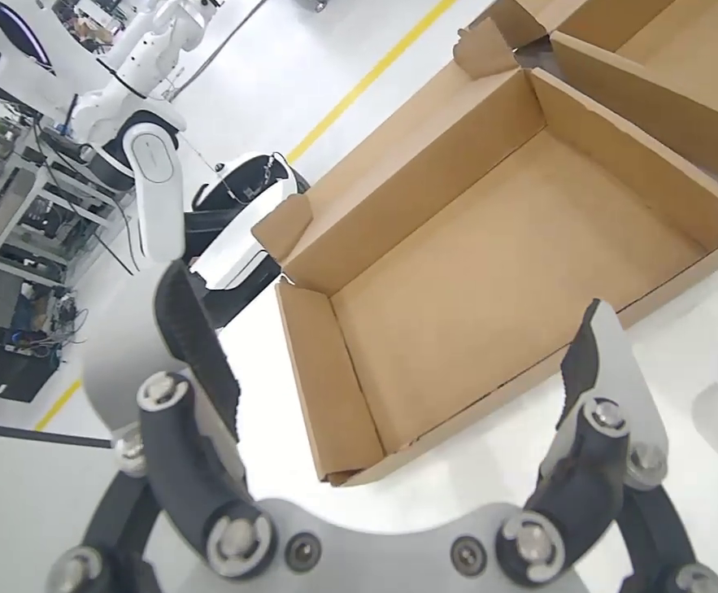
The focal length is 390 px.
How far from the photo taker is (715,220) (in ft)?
0.692

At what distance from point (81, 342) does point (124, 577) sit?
3414 mm

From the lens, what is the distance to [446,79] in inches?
21.15

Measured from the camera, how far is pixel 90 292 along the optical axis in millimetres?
3108

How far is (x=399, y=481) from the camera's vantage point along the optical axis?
321 millimetres

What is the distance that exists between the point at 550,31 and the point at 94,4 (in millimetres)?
4909

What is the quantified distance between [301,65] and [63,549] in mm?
2636

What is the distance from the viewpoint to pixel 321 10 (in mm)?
2558

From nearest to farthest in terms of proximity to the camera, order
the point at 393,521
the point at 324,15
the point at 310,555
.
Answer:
1. the point at 310,555
2. the point at 393,521
3. the point at 324,15

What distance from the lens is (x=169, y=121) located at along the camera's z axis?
121.1cm

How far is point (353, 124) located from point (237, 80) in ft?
5.290

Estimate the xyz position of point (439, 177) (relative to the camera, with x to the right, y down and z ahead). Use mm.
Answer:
(81, -119, 381)

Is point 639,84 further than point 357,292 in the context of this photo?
No

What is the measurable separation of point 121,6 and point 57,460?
4792 mm

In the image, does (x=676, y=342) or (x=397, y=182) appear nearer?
(x=676, y=342)

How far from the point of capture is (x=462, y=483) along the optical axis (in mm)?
292

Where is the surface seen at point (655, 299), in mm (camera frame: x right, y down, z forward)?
(179, 2, 219)

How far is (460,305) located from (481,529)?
29.6cm

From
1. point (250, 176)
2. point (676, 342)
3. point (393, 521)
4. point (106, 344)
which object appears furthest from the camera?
point (250, 176)

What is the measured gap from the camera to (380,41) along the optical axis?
2010 mm

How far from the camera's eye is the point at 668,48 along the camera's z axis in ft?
1.018

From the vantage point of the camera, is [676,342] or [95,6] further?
[95,6]

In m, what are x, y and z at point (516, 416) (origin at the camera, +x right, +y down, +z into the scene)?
(0.118, 0.090, 0.285)
